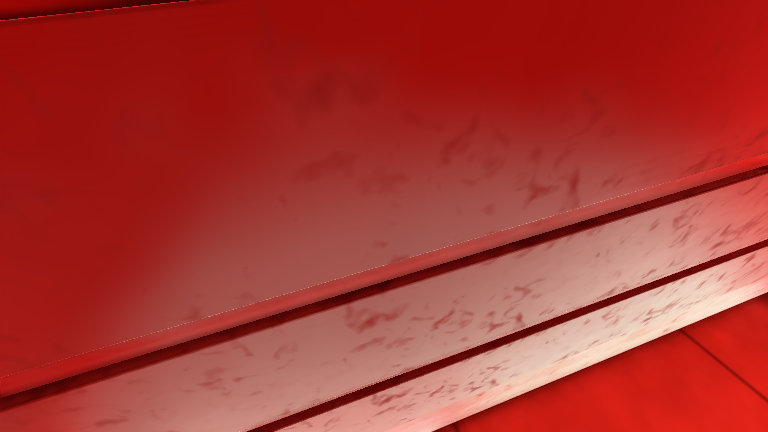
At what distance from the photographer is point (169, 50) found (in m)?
0.100

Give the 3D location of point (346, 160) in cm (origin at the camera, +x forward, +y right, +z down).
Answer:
(14.6, -2.0, -2.9)

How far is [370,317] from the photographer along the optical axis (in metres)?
0.239

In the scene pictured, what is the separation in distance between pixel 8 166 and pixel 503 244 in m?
0.292

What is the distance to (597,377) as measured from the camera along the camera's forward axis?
0.611 m

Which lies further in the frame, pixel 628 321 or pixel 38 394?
pixel 628 321

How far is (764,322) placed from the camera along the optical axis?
26.39 inches

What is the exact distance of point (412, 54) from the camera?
0.410 feet

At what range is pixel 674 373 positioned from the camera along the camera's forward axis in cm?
60.5

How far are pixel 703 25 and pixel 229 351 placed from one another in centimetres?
37.2

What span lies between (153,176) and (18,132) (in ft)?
0.131

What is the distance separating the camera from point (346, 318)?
0.229 metres

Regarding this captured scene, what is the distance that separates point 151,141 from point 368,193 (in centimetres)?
10.0

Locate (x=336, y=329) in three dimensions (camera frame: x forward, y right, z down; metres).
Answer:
(0.234, -0.040, 0.095)

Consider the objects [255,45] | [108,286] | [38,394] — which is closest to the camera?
[255,45]

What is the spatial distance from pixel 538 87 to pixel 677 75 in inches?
4.23

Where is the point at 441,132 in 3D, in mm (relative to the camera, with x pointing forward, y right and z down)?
(153, 31, -46)

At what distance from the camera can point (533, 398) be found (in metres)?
0.591

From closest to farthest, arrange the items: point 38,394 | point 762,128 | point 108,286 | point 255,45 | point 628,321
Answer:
point 255,45 < point 108,286 < point 38,394 < point 762,128 < point 628,321

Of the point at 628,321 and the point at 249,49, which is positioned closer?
the point at 249,49

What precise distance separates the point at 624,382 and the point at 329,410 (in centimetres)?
65.3

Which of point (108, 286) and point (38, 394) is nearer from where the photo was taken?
point (108, 286)

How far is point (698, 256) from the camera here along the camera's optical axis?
388mm
